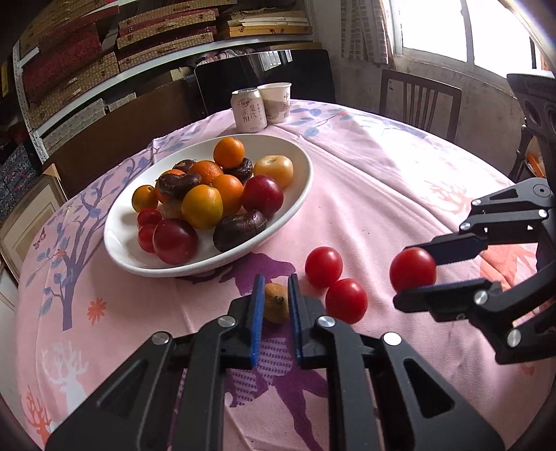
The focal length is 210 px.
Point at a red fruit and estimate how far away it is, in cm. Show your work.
Position in the image: (263, 194)
Opposite edges: (243, 189), (283, 201)
Size in pixels = √((283 − 243)² + (201 − 189)²) = 42 px
True size ≈ 3.7 cm
Depth = focal length × true size / size in pixels = 210 × 3.7 / 42 = 18.5 cm
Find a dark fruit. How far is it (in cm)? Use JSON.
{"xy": [244, 171], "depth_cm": 23.7}
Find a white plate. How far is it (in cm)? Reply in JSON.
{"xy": [120, 229], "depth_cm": 20.5}
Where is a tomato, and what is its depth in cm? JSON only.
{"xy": [414, 266], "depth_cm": 9.4}
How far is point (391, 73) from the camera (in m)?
0.597
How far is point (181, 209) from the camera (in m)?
0.177
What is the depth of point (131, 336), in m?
0.136
